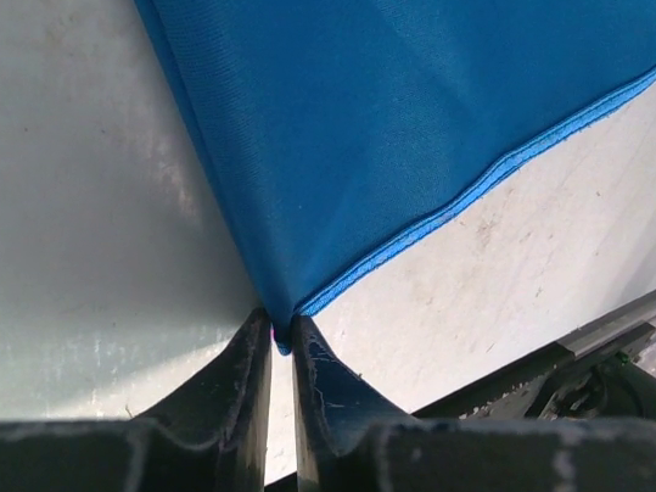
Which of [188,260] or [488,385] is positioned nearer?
[188,260]

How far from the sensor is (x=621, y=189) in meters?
0.293

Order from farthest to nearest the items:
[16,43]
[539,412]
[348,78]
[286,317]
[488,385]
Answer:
[539,412] → [488,385] → [286,317] → [348,78] → [16,43]

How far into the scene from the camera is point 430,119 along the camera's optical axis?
153 millimetres

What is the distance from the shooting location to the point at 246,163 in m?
0.117

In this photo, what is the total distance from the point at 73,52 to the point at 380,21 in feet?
0.229

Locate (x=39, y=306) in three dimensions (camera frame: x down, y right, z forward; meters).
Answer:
(0.013, -0.060, 0.104)

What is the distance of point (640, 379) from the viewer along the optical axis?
440 mm

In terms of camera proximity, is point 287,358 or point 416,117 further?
point 287,358

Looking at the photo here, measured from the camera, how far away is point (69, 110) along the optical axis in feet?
0.294

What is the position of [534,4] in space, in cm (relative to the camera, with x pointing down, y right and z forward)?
(-7.1, 6.0, 16.0)

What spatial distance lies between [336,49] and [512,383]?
0.965 ft

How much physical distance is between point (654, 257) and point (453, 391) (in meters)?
0.234

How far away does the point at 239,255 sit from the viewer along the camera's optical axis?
0.440 ft

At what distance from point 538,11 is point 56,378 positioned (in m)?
0.168

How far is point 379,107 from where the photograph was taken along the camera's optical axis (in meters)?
0.137

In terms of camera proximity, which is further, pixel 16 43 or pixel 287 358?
pixel 287 358

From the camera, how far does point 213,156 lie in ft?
0.366

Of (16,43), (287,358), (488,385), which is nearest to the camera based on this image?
(16,43)

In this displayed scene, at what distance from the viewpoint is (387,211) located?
0.524ft

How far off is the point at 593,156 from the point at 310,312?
16.4cm

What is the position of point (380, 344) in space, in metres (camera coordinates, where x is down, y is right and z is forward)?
(0.039, 0.020, 0.207)

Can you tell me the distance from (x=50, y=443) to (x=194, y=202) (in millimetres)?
89
